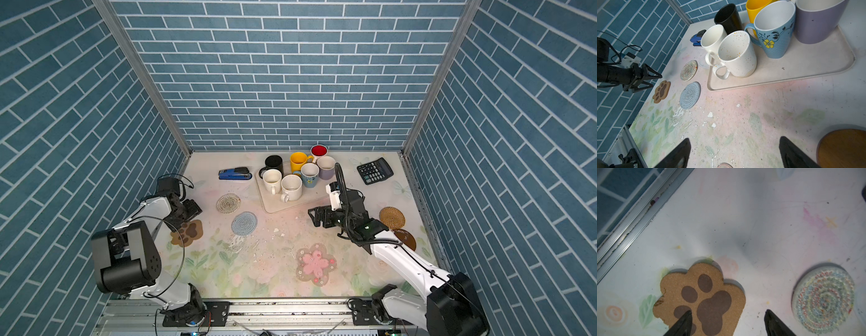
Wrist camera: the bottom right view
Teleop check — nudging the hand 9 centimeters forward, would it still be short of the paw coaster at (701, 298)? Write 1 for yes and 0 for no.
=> 0
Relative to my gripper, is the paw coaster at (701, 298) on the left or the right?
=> Left, I think.
